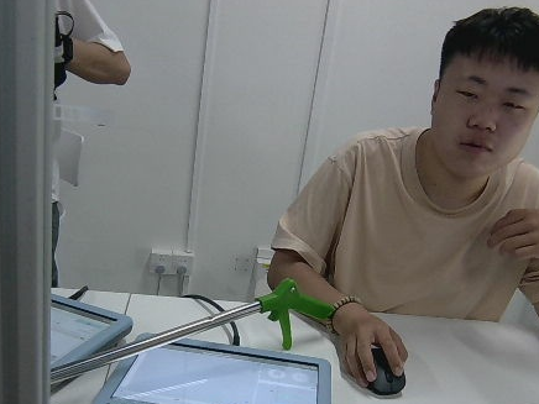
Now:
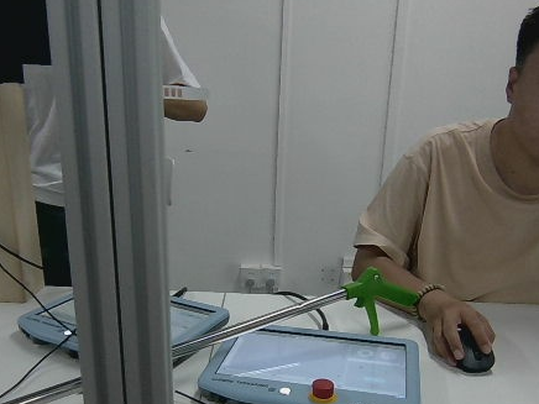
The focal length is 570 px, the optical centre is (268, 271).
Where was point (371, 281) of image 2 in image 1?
[287, 293]
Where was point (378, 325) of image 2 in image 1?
[291, 339]
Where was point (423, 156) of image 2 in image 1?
[348, 161]
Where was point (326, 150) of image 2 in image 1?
[248, 135]
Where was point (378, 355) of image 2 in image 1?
[290, 376]
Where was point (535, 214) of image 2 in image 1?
[453, 230]
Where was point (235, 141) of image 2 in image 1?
[152, 118]
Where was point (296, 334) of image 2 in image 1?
[204, 349]
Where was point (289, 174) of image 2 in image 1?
[209, 158]
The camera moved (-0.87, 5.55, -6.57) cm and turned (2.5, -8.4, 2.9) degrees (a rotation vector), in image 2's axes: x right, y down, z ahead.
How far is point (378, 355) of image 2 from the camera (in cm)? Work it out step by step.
Match in image 1: (290, 376)
Lens distortion: small
With the camera's turn undone = (290, 376) rotated by (-2.5, 8.4, -2.9) degrees = (381, 401)
Shift in y = 401 − 355 = 46 px
Pixels from centre = 401 − 271 = 130 px
Depth = (focal length × move down − pixels from centre × move ahead) / shift = (570 × 5.55 − 130 × (-6.57)) / 46 = (3163.5 − (-854.1)) / 46 = 4017.6 / 46 = 87.3 cm
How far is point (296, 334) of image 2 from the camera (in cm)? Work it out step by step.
Match in image 1: (204, 349)
Lens distortion: small
With the camera's turn undone = (204, 349) rotated by (-2.5, 8.4, -2.9) degrees = (292, 375)
Shift in y = 375 − 334 = 41 px
Pixels from centre = 375 − 271 = 104 px
Depth = (focal length × move down − pixels from centre × move ahead) / shift = (570 × 5.55 − 104 × (-6.57)) / 41 = (3163.5 − (-683.28)) / 41 = 3846.78 / 41 = 93.8 cm
